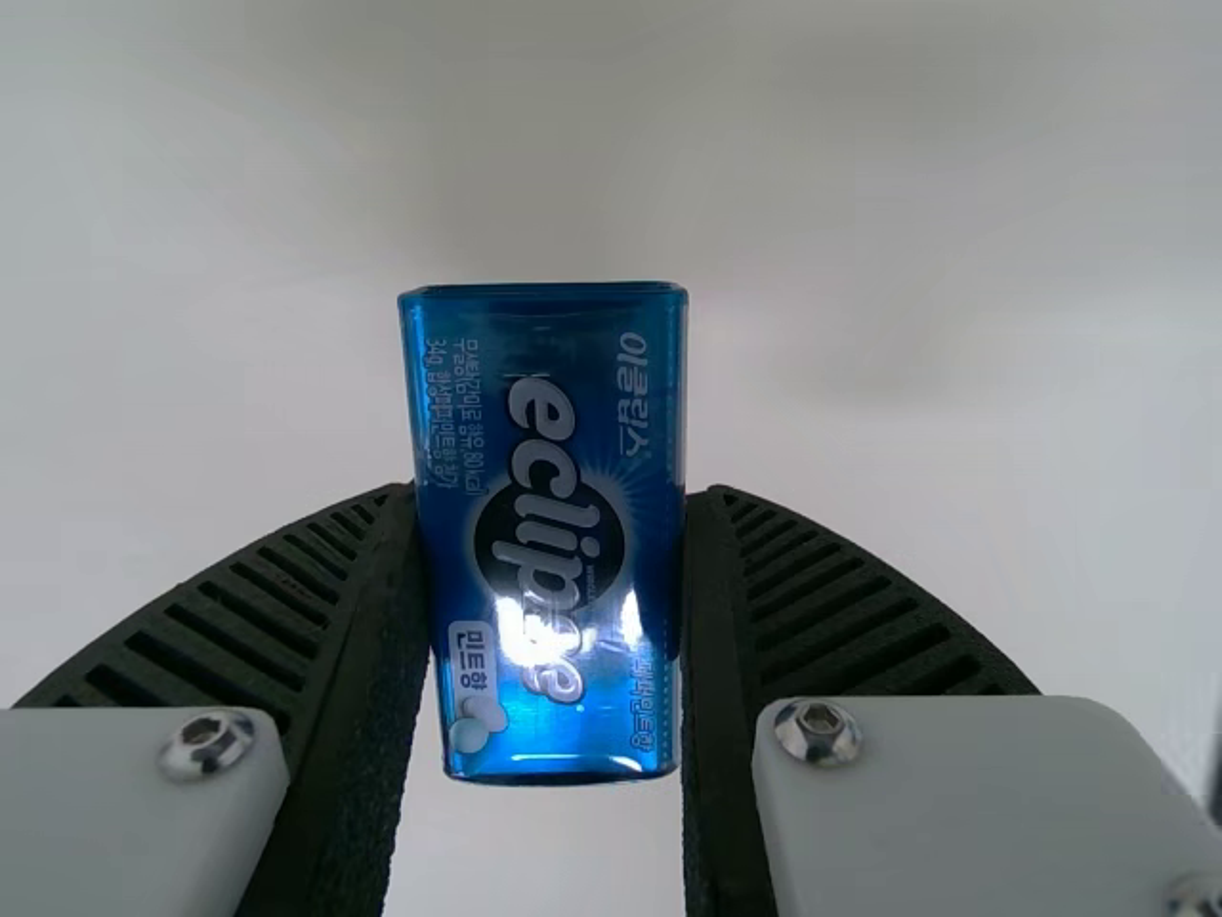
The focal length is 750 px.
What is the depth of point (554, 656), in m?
0.107
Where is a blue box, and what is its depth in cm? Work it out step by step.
Location: (545, 386)
Edges: (543, 285), (543, 782)
Size in the image = 782 − 285 = 497 px
Real size ≈ 7.1 cm
Depth = focal length × real size ÷ size in the image = 750 × 7.1 ÷ 497 = 10.7 cm
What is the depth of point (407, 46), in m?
0.186
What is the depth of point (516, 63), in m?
0.184
